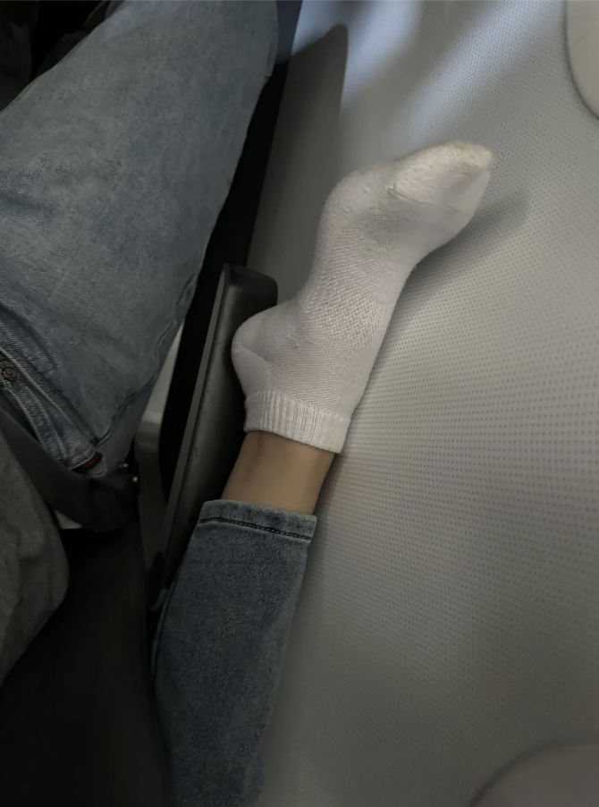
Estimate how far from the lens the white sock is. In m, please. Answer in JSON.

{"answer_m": 0.39}

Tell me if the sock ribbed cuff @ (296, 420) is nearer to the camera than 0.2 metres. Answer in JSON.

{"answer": false}

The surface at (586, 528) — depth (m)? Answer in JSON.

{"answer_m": 0.27}

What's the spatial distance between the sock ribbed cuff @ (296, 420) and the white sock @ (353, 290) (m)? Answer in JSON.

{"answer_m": 0.09}

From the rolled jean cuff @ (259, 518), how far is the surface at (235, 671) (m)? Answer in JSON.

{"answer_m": 0.09}

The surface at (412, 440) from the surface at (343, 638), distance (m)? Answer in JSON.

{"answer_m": 0.12}

